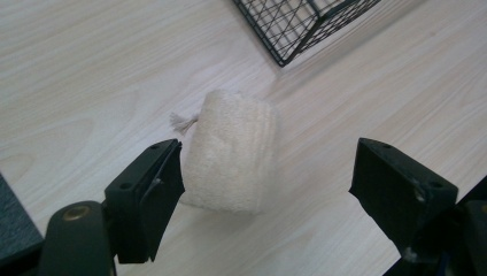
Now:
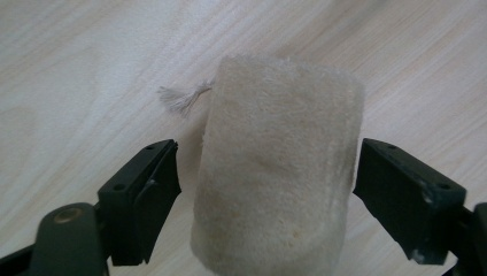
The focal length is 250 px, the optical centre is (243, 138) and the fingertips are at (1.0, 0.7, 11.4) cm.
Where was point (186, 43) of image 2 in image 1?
[190, 93]
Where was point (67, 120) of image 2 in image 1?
[111, 129]
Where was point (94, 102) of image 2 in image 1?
[130, 120]
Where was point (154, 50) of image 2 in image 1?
[172, 95]
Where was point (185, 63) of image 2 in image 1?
[188, 104]
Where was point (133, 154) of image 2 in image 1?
[139, 153]
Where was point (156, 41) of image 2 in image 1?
[174, 91]
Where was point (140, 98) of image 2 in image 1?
[158, 120]
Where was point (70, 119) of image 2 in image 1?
[113, 129]
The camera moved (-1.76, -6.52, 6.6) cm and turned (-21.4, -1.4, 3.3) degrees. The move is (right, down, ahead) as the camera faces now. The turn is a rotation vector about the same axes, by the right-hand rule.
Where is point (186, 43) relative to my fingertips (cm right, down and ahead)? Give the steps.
In image 1: (190, 93)
Lens distortion: small
Corrected for the turn = (190, 93) rotated by (21.4, 1.4, -3.3) degrees = (183, -11)
Disparity in y = -11 - 43 = -54 px
Pixels from centre = -11 - 138 = -149 px
Depth = (focal length * move down - pixels from centre * move ahead) / disparity = (250 * (-6.52) - (-149) * 6.6) / (-54) = (-1630 - (-983.4)) / (-54) = -646.6 / (-54) = 12.0 cm
Right of the camera = (x - centre x) * depth / focal length = (186 - 243) * 12.0 / 250 = -2.7 cm
Down from the camera = (y - centre y) * depth / focal length = (43 - 138) * 12.0 / 250 = -4.6 cm
From the fingertips = (right, down, depth) - fingertips = (-2.7, -4.6, 12.0) - (1.0, 0.7, 11.4) = (-3.7, -5.3, 0.6) cm
Between the fingers? no
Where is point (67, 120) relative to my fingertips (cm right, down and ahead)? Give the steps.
In image 1: (111, 129)
Lens distortion: small
Corrected for the turn = (111, 129) rotated by (21.4, 1.4, -3.3) degrees = (105, 39)
Disparity in y = 39 - 120 = -81 px
Pixels from centre = 39 - 138 = -99 px
Depth = (focal length * move down - pixels from centre * move ahead) / disparity = (250 * (-6.52) - (-99) * 6.6) / (-81) = (-1630 - (-653.4)) / (-81) = -976.6 / (-81) = 12.1 cm
Right of the camera = (x - centre x) * depth / focal length = (67 - 243) * 12.1 / 250 = -8.5 cm
Down from the camera = (y - centre y) * depth / focal length = (120 - 138) * 12.1 / 250 = -0.9 cm
From the fingertips = (right, down, depth) - fingertips = (-8.5, -0.9, 12.1) - (1.0, 0.7, 11.4) = (-9.5, -1.6, 0.7) cm
Between the fingers? no
